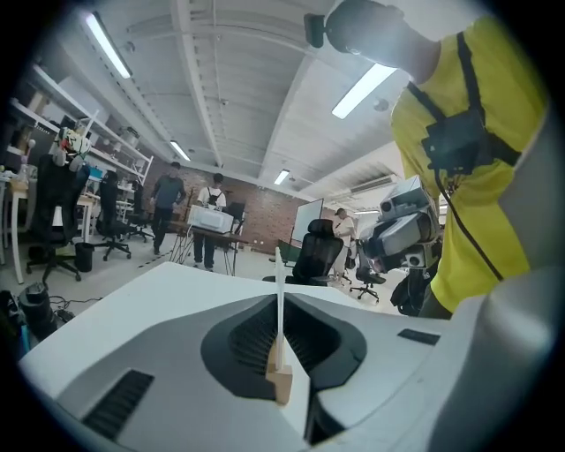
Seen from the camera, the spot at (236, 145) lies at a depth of 3.24m.
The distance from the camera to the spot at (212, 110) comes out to 2.01m.
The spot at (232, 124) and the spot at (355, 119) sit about 2.47m from each other.
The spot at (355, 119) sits 1.69m from the camera.
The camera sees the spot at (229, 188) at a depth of 4.66m.
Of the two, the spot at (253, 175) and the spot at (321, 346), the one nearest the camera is the spot at (321, 346).
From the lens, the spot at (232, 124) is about 2.43m away.
